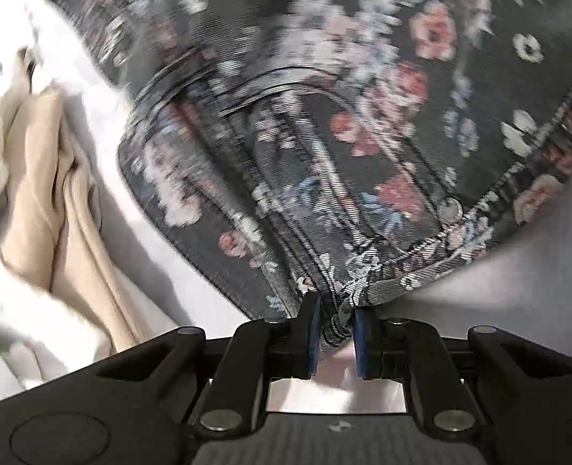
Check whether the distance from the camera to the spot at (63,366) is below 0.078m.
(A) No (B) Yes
A
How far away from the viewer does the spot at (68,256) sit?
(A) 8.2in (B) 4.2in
A
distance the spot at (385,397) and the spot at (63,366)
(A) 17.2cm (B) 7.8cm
A
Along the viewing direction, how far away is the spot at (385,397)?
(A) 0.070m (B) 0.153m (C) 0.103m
B
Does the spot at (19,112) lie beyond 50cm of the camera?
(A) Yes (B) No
B
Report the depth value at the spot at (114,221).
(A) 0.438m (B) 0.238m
B
